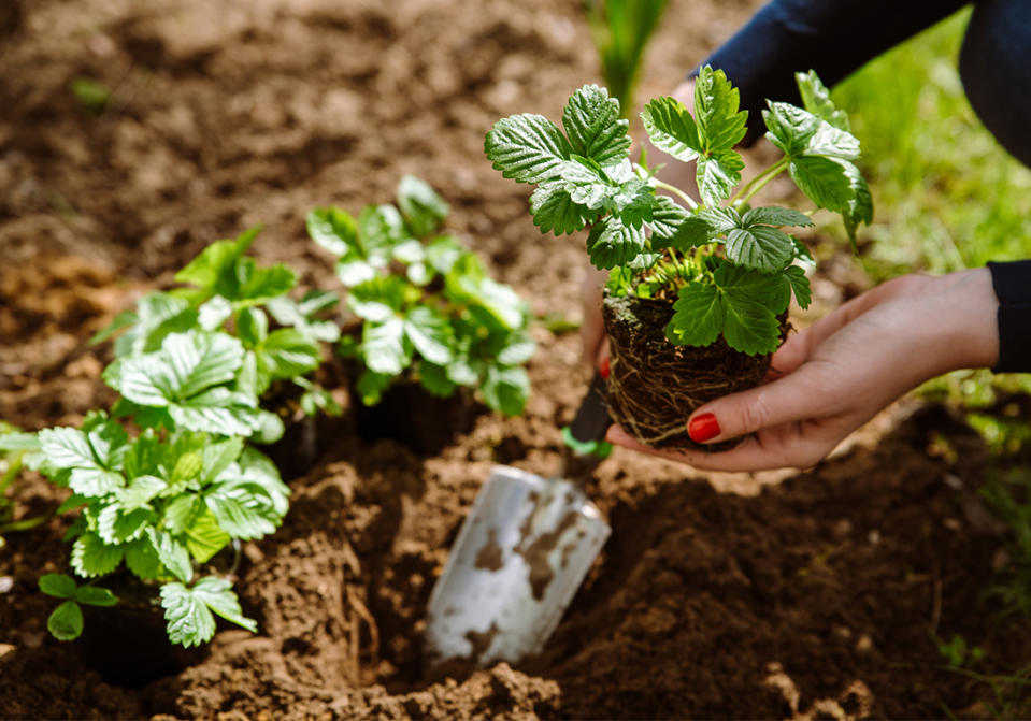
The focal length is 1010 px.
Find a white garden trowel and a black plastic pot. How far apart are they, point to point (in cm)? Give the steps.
White garden trowel: pixel (520, 554), depth ~ 59.3 cm
Black plastic pot: pixel (132, 644), depth ~ 50.7 cm
Offset in the image plane ~ 19.8 cm
Depth offset = 59.3 - 50.7 = 8.6 cm
Distance = sqrt(offset in the image plane**2 + depth offset**2) = sqrt(19.8**2 + 8.6**2) = 21.6 cm
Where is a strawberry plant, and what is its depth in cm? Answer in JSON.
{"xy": [688, 244], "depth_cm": 41.2}
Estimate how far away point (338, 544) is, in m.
0.58
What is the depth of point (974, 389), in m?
0.70
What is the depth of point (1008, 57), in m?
0.58
